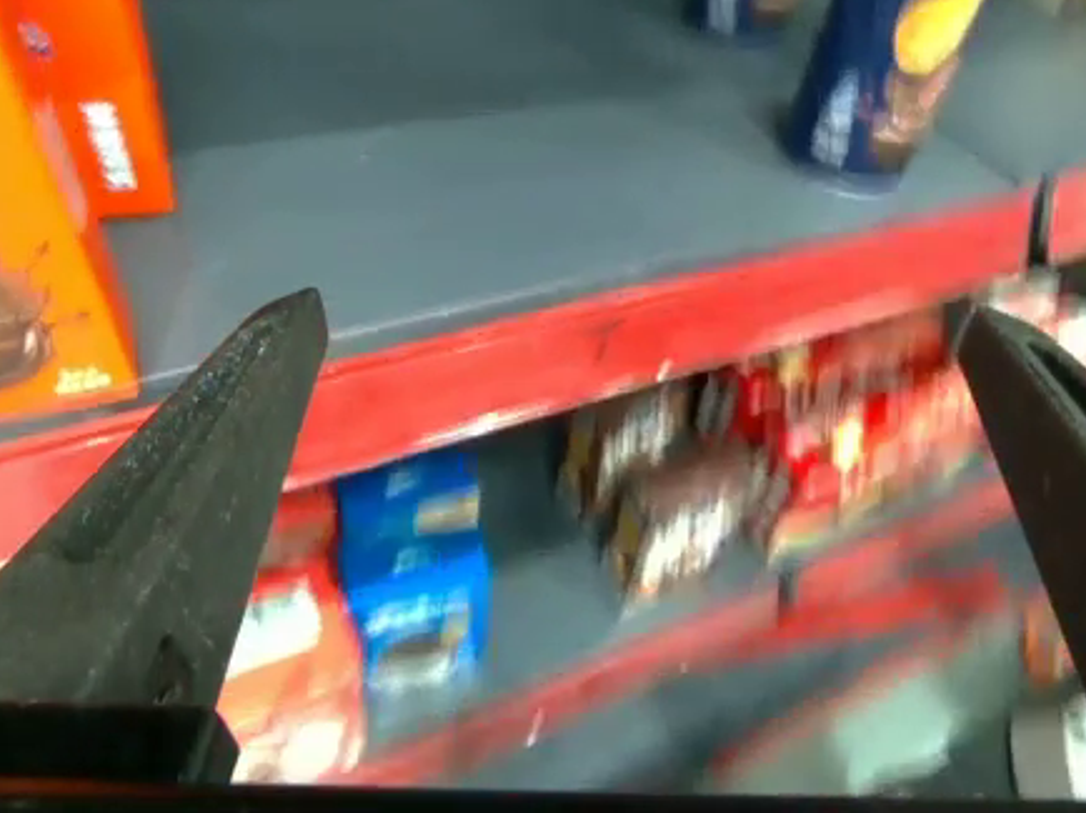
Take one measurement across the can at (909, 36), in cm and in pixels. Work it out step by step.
Physical size ≈ 6.0 cm
Endpoints: (834, 2), (957, 58)
Size in pixels = √((957 - 834)² + (58 - 2)²) = 135 px
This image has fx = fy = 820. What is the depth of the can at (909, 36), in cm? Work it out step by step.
Depth = focal length × physical size / size in pixels = 820 × 6.0 / 135 = 36.4 cm
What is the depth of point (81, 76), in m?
0.272
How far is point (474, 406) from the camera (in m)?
0.317
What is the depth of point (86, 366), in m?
0.242
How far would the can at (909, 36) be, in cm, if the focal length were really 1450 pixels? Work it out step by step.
Depth = focal length × physical size / size in pixels = 1450 × 6.0 / 135 = 64.4 cm
